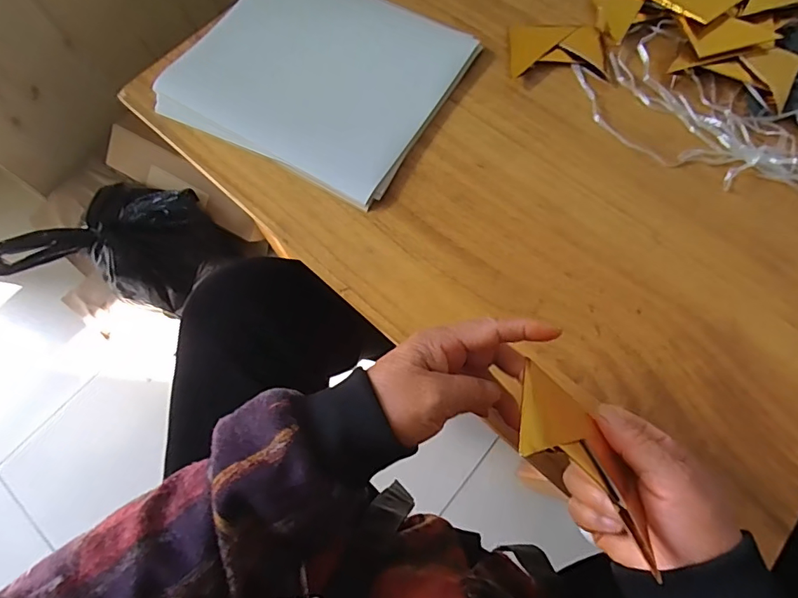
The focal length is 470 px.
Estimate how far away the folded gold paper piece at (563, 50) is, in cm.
47.8
